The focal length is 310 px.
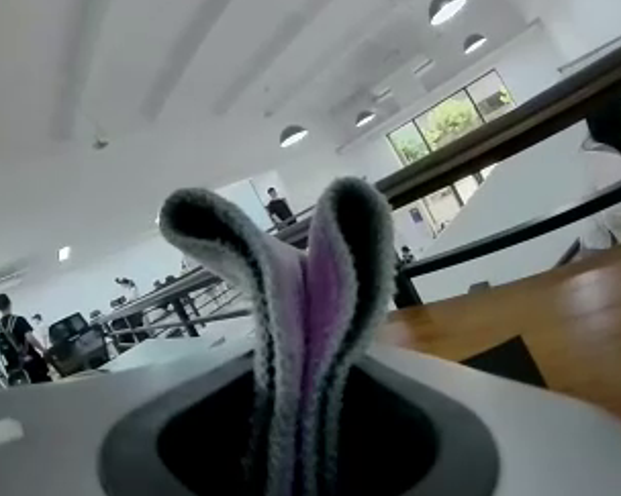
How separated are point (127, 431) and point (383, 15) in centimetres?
611.5

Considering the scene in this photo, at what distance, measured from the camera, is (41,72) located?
2.726m

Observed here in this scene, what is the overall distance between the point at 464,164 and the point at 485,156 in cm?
4.9

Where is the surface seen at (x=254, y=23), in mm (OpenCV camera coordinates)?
(-867, -3366, 3888)

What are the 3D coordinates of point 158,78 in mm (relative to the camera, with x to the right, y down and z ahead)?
(-2428, -2597, 4117)

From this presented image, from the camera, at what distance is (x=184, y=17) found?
322.3cm

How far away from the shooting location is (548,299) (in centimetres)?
52.1

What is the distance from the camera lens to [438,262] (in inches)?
31.31

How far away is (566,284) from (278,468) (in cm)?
66.5

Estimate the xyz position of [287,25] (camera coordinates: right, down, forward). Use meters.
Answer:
(-0.388, -3.593, 4.228)

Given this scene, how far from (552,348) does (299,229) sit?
73.2 cm

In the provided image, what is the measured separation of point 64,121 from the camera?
377.7 centimetres

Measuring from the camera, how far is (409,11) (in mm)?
4383

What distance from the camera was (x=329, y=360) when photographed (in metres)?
0.083

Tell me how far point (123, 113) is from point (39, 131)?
4.550 ft

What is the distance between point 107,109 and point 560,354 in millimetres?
5653

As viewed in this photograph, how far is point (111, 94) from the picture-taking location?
12.601ft

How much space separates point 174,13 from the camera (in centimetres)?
307.6
